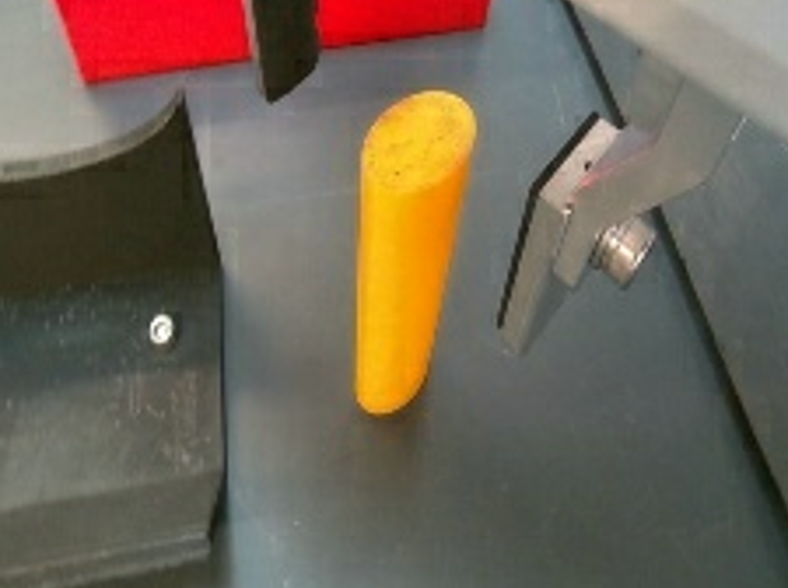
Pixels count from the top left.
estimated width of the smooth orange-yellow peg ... 2.8 cm
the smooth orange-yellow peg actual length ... 10.0 cm
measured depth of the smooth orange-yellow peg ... 13.9 cm
